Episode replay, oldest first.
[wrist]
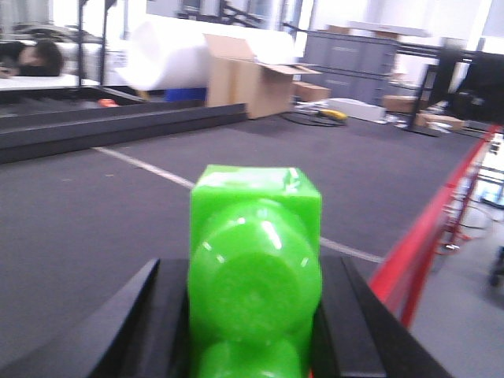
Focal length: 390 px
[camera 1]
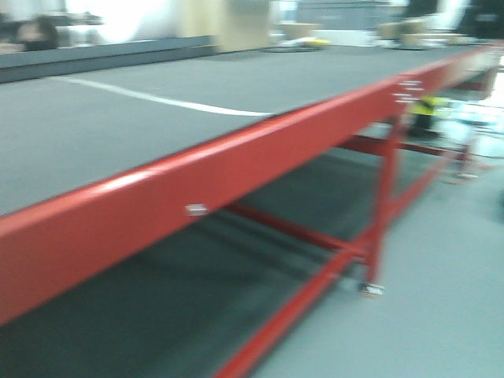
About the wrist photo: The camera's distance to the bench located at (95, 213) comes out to 801 mm.
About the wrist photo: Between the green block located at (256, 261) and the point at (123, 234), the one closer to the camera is the green block located at (256, 261).
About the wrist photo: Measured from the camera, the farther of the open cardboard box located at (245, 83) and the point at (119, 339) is the open cardboard box located at (245, 83).
